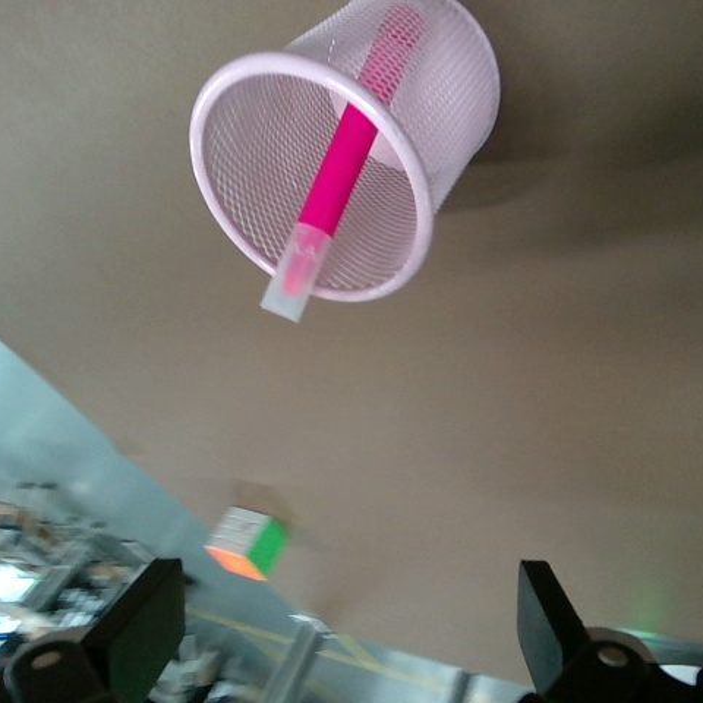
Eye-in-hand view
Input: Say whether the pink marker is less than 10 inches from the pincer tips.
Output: Yes
